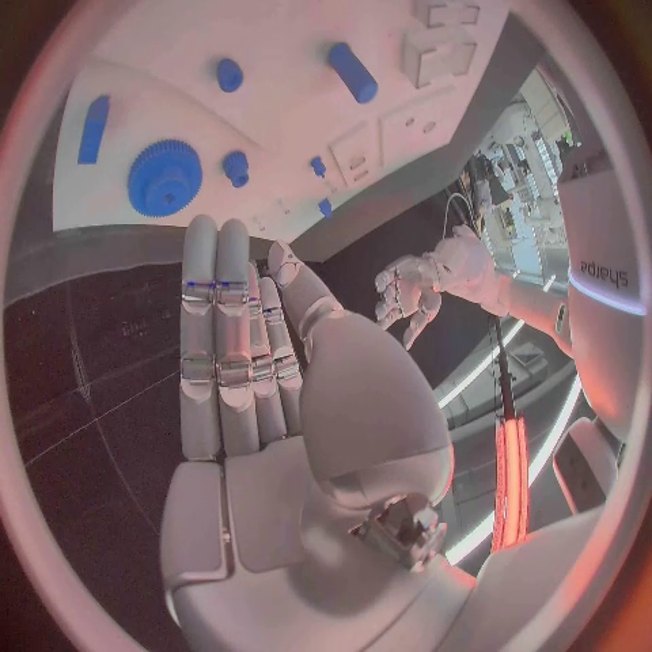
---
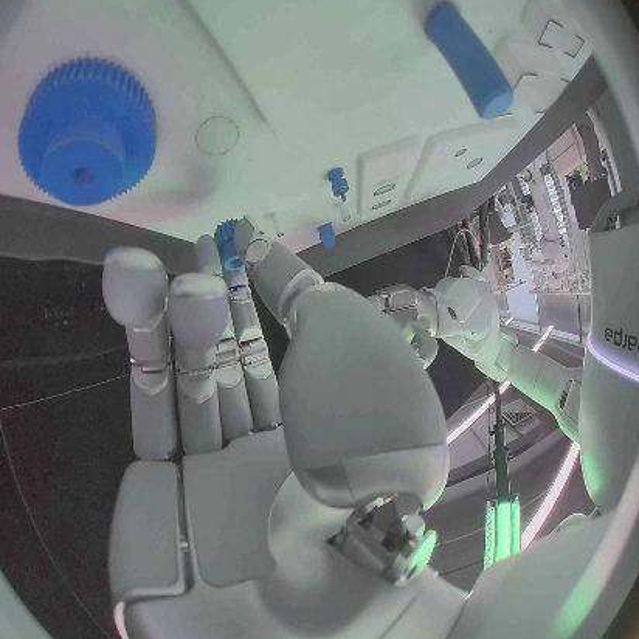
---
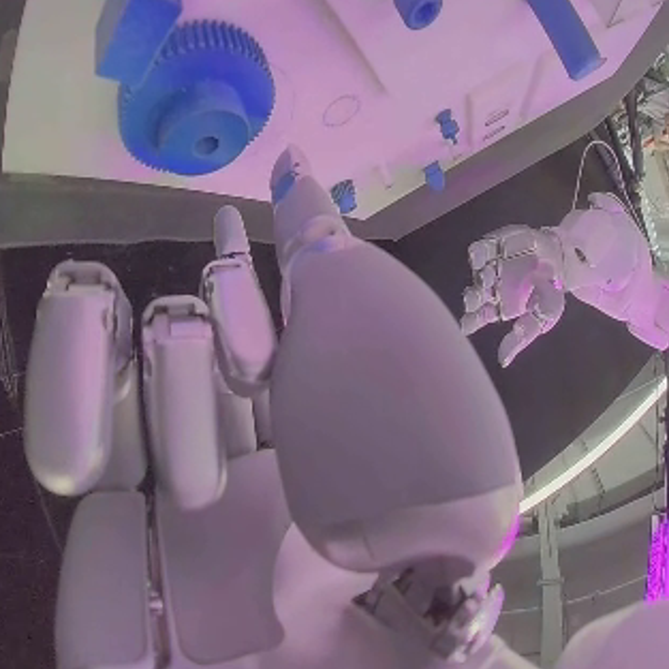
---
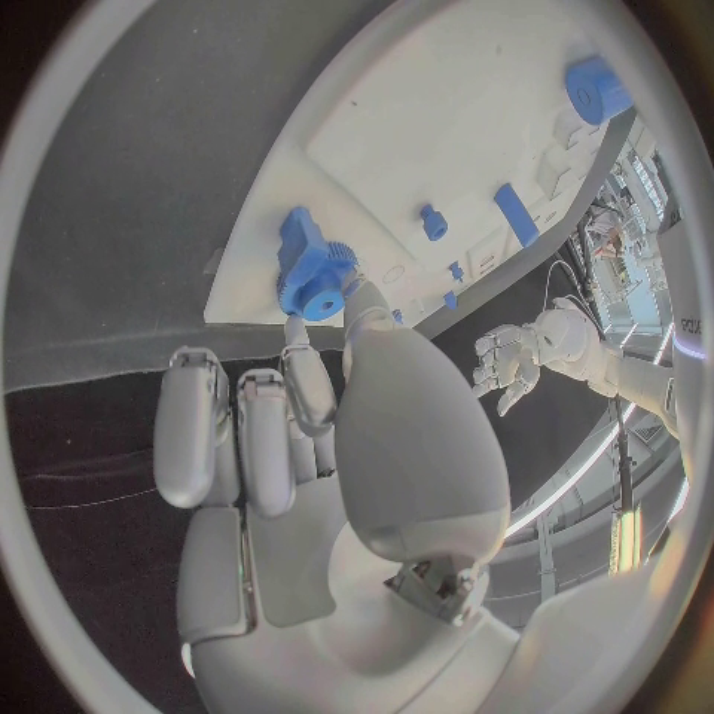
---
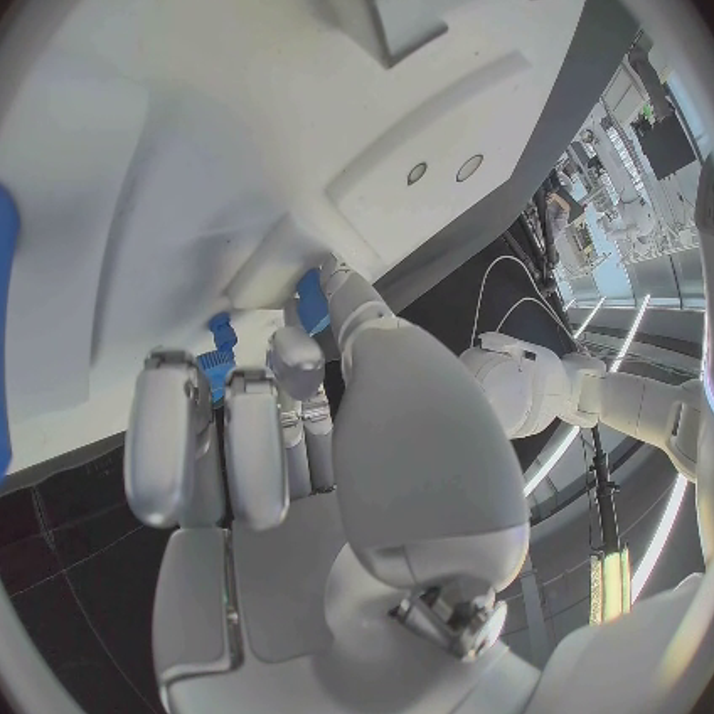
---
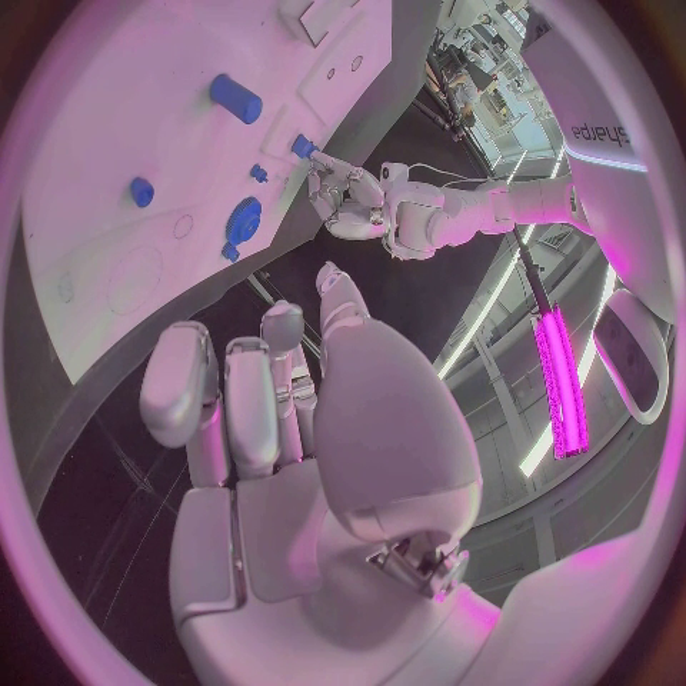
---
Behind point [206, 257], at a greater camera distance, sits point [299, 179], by 91 mm.
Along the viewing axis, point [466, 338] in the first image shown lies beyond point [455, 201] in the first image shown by 652 mm.
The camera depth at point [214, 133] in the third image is 84 mm.
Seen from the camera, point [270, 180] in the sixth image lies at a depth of 230 mm.
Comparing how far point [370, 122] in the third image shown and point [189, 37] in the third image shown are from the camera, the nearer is point [189, 37] in the third image shown.
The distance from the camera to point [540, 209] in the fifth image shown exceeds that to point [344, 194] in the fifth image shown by 385 mm.
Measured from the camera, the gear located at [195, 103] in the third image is 71 mm away.
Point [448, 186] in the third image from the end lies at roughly 89 mm from the camera.
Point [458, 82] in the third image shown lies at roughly 150 mm from the camera.
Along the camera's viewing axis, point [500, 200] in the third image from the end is 102 mm out.
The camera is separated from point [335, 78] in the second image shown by 67 mm.
